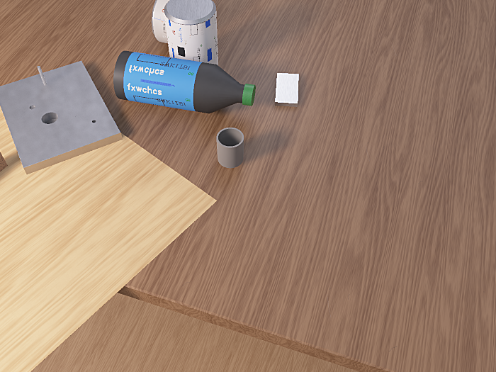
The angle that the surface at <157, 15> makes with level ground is 57 deg.
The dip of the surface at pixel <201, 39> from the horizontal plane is 90 deg.
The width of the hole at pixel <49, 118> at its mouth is 2.3 cm.
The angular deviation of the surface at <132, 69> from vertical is 60 deg.
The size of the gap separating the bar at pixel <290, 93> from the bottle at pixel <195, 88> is 3.6 cm.
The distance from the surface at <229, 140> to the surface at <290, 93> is 14.0 cm.
